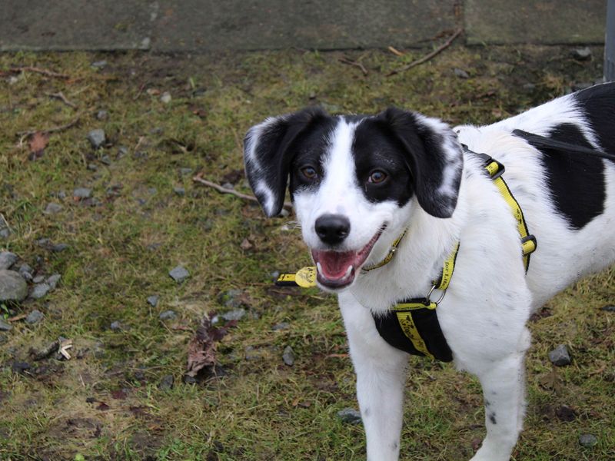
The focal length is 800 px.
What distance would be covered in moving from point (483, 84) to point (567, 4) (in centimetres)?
130

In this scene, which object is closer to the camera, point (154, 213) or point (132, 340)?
point (132, 340)

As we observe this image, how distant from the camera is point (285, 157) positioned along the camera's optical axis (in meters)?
2.70

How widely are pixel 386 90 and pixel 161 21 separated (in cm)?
207

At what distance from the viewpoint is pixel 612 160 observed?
119 inches

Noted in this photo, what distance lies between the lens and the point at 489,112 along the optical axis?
17.6 feet

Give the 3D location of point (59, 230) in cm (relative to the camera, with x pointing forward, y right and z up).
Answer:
(475, -147, 0)

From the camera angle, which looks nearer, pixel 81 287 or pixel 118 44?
pixel 81 287

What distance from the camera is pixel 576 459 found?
337 centimetres

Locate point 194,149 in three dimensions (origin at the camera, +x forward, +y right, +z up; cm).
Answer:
(533, -76, 54)

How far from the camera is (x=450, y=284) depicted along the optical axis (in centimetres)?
267

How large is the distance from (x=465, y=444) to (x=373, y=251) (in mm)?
1307

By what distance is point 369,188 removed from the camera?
2498 mm

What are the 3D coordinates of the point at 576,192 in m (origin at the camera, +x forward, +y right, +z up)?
(2.96, 1.00, 0.14)

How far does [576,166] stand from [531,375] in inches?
48.0

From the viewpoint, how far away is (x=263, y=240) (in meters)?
4.65

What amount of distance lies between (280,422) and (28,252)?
1.92m

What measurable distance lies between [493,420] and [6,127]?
13.3 feet

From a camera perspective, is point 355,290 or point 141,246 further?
point 141,246

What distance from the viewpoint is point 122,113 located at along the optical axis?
5633 millimetres

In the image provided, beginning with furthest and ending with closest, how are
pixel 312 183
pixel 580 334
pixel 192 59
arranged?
pixel 192 59, pixel 580 334, pixel 312 183

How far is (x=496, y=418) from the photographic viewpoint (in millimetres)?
2975

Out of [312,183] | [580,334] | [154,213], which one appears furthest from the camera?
[154,213]
